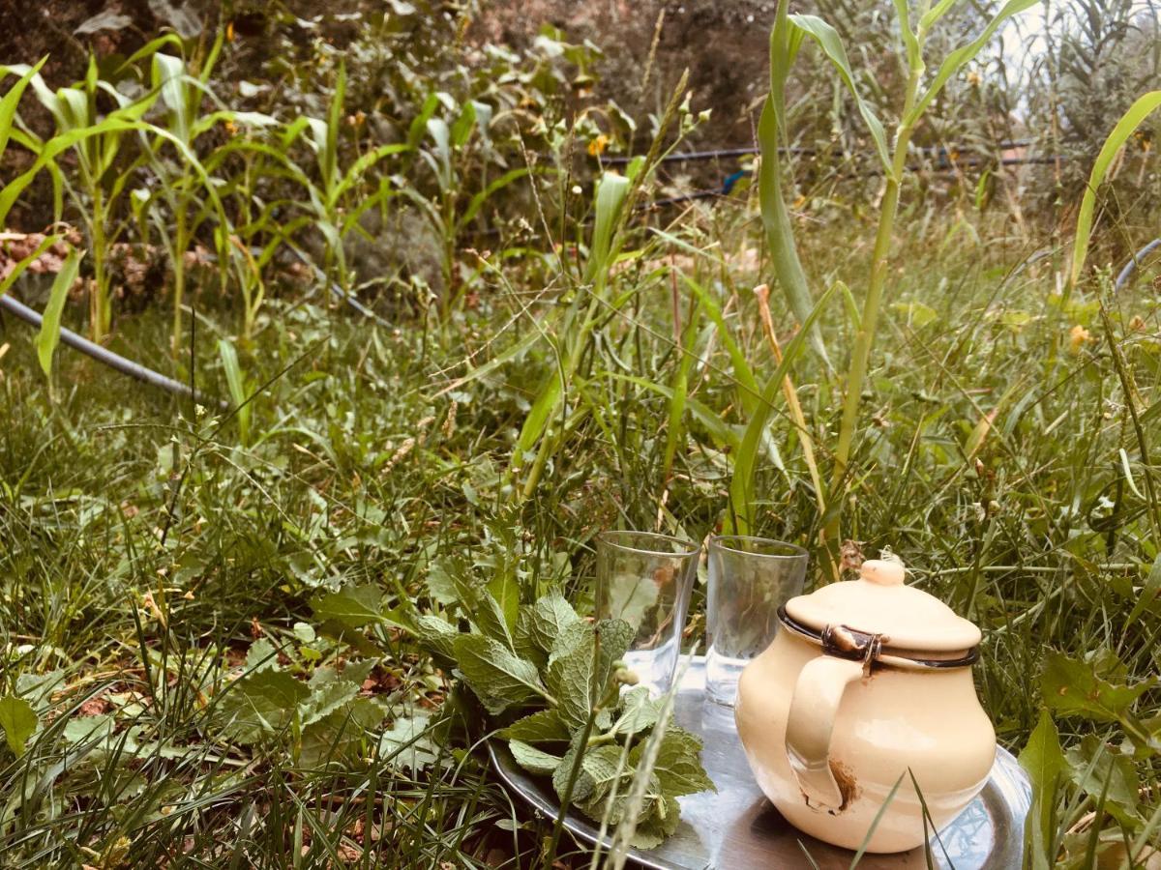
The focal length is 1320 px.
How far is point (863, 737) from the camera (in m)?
0.637
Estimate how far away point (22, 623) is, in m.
0.881
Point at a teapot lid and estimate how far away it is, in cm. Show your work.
Location: (886, 610)
Endpoints: (790, 598), (979, 631)
Apparent size = sqrt((979 - 790)^2 + (631 - 598)^2) = 192 px
Physical size: about 9.5 cm
Distance from the camera = focal length * physical size / apparent size = 1320 * 9.5 / 192 = 65.3 cm
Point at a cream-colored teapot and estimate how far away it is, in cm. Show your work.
Location: (867, 712)
Endpoints: (865, 562), (867, 849)
Apparent size = sqrt((867 - 865)^2 + (849 - 562)^2) = 287 px
Physical size: about 14.0 cm
Distance from the camera = focal length * physical size / apparent size = 1320 * 14.0 / 287 = 64.4 cm
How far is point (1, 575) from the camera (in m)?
0.924
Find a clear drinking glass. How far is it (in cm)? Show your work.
Location: (745, 603)
Endpoints: (714, 701), (766, 538)
Apparent size = sqrt((766 - 714)^2 + (701 - 538)^2) = 171 px
Physical size: about 10.2 cm
Distance from the camera = focal length * physical size / apparent size = 1320 * 10.2 / 171 = 78.7 cm
